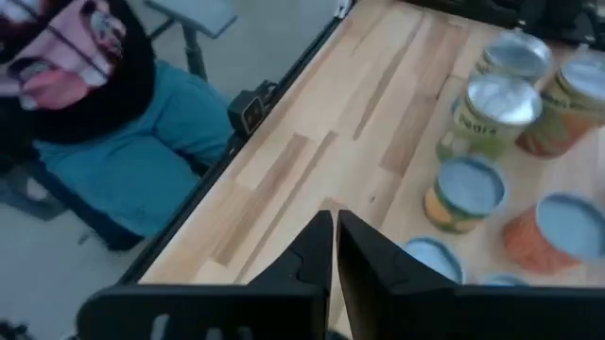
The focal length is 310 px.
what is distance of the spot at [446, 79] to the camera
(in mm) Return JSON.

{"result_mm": 522}

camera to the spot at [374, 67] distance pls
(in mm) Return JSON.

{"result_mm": 539}

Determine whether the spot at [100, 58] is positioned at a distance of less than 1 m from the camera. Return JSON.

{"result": true}

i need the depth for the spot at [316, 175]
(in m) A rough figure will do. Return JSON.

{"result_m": 0.42}

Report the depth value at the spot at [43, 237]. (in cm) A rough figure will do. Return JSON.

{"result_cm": 113}

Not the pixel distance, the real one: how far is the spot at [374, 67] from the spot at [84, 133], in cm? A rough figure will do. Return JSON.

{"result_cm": 63}

